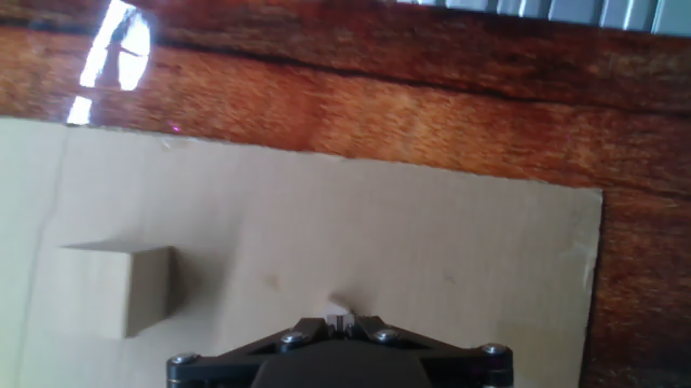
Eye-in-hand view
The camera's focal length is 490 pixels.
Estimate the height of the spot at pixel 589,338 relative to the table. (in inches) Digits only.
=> 0.0
